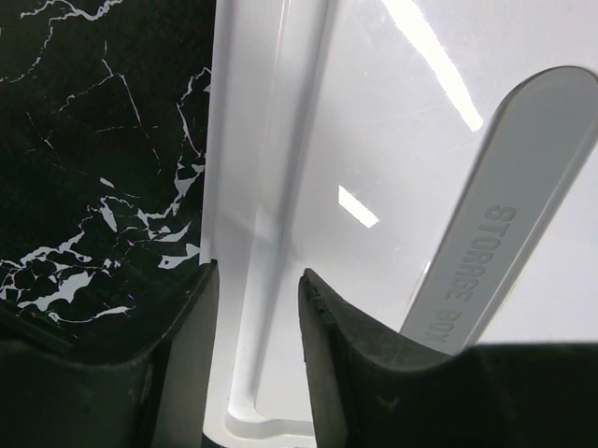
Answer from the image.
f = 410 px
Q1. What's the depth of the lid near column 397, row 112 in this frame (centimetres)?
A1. 13.5 cm or so.

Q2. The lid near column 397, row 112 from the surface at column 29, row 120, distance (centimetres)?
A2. About 13.1 cm apart.

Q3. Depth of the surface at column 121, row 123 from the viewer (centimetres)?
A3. Estimated at 14.3 cm.

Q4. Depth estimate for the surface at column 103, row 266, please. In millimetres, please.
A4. 177 mm, roughly.

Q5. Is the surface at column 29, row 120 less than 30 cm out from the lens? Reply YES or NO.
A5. YES.

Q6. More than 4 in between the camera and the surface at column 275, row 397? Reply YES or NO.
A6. YES.

